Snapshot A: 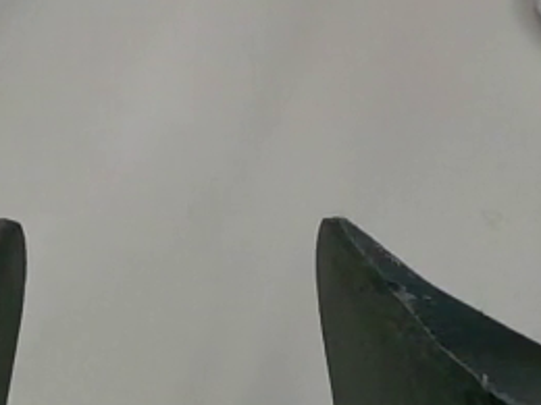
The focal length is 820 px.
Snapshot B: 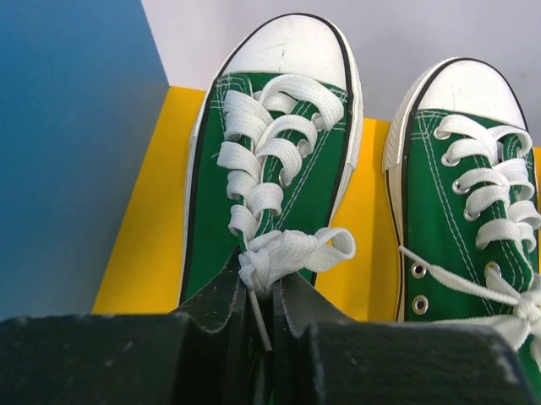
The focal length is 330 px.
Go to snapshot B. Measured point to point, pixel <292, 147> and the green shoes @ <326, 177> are 2.1 cm apart.
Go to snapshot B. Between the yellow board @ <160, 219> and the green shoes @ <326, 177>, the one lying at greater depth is the yellow board.
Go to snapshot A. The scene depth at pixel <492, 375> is 8.4 cm.
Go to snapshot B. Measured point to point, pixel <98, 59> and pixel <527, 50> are 35.9 cm apart.
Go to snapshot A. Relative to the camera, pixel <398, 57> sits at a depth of 36.8 cm.
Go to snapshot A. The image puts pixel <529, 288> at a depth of 31.6 cm.
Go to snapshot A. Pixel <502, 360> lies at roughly 8.9 cm from the camera.
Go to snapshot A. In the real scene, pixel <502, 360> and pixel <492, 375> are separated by 0.5 cm, point to point.
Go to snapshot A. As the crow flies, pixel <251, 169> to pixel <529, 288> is 11.6 cm.
